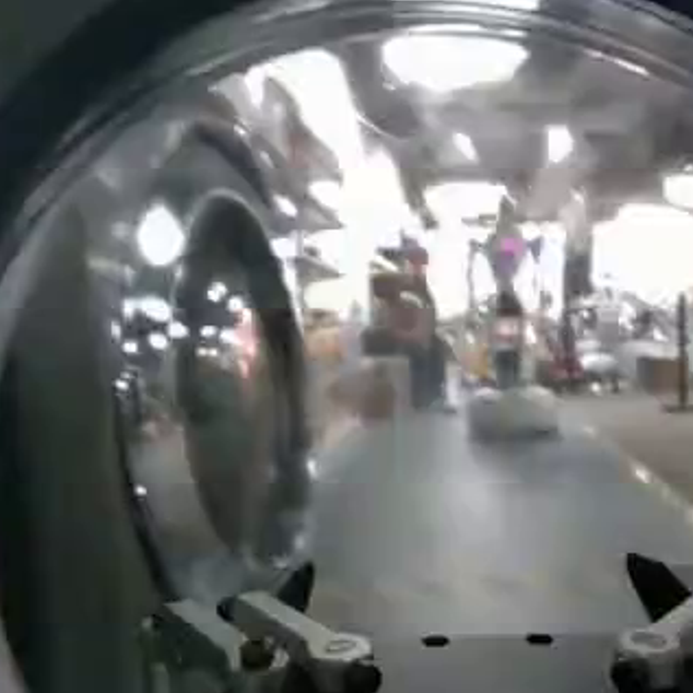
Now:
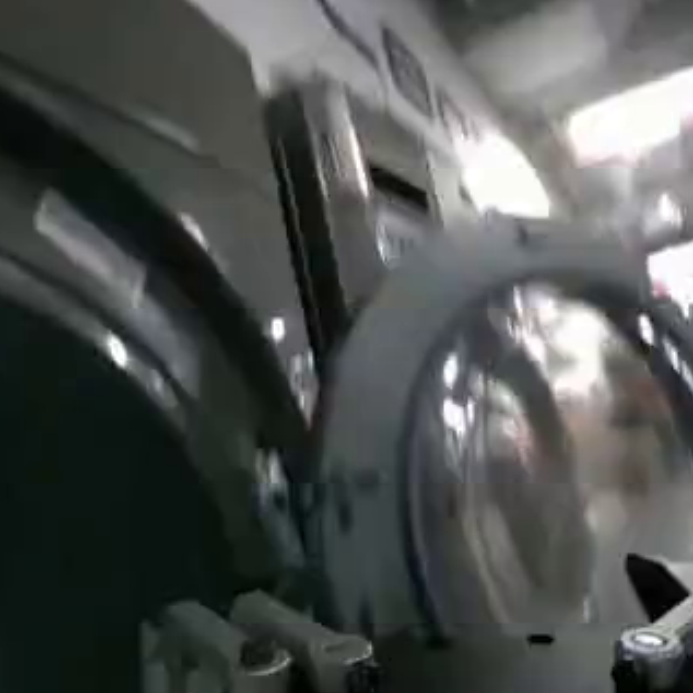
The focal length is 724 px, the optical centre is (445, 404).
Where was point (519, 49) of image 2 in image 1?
out of view
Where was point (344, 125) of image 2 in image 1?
out of view
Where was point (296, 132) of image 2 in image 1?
out of view
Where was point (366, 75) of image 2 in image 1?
out of view
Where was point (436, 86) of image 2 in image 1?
out of view
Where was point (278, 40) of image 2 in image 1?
out of view
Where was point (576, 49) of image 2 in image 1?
out of view
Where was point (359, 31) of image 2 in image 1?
out of view
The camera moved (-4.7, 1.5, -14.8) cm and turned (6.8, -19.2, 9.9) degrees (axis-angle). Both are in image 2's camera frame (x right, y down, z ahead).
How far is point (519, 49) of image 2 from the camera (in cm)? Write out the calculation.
Same point in image 1: out of view, so can't triangulate
Depth by eye ≈ 540.1 cm
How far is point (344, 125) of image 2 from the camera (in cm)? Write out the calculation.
Same point in image 1: out of view, so can't triangulate
Depth by eye ≈ 74.9 cm
